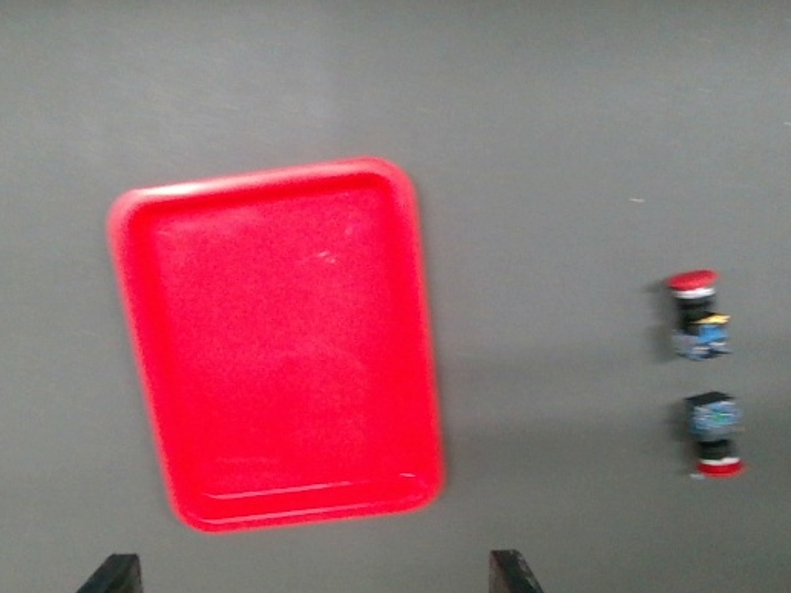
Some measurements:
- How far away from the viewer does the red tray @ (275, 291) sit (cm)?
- 55.9 centimetres.
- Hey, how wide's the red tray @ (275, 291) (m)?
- 0.272 metres.
